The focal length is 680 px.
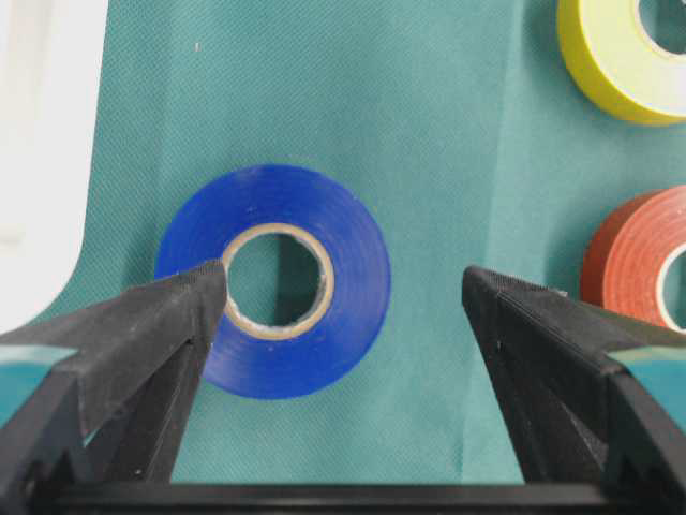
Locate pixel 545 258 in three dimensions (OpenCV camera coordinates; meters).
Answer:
(0.076, 0.002, 0.244)

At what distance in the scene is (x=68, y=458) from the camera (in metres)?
0.090

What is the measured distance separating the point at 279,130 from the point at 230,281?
0.177 feet

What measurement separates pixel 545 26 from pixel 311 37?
0.279 ft

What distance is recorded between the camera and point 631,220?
229 millimetres

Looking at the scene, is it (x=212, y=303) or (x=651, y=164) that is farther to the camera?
(x=651, y=164)

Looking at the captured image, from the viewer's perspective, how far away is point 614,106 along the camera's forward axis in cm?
24.0

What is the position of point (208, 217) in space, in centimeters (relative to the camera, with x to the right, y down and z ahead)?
(-3.8, -1.1, 21.3)

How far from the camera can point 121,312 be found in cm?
12.1

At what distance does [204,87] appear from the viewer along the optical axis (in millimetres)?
229

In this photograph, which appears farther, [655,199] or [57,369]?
[655,199]

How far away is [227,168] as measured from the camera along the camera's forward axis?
0.230 m

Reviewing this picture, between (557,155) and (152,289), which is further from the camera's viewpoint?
(557,155)

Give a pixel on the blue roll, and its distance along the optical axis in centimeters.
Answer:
(272, 282), 23.0 centimeters

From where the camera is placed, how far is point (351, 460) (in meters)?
0.234

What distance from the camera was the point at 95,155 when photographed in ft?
0.732

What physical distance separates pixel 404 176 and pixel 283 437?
0.323ft

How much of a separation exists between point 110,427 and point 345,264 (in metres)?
0.104
